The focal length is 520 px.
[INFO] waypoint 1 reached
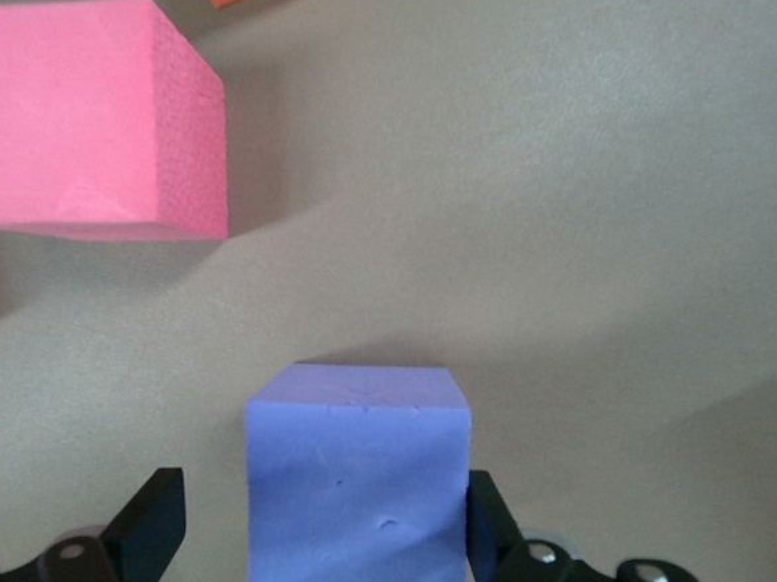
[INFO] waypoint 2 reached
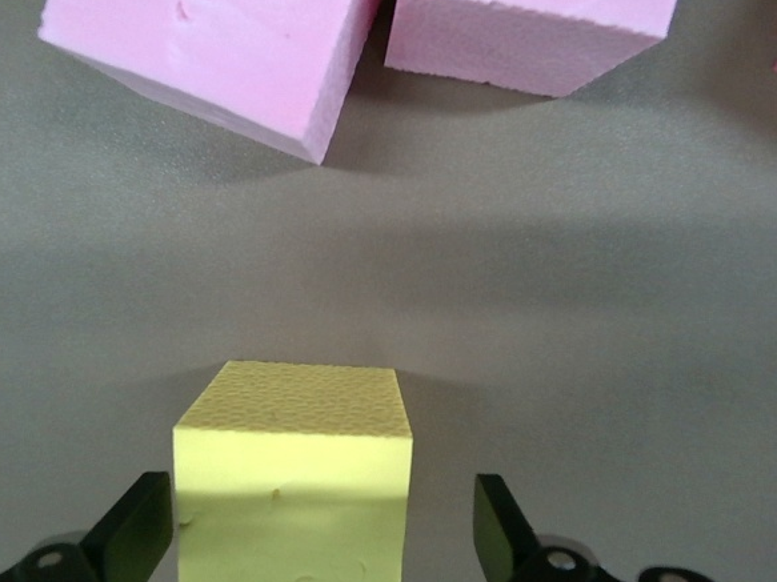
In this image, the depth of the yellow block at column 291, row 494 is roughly 13.2 centimetres.
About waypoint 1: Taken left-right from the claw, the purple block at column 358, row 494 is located 1.1 centimetres to the right.
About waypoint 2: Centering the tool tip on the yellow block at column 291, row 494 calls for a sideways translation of 0.6 centimetres to the left.
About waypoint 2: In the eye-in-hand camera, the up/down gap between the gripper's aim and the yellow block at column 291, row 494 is 1.7 centimetres up.
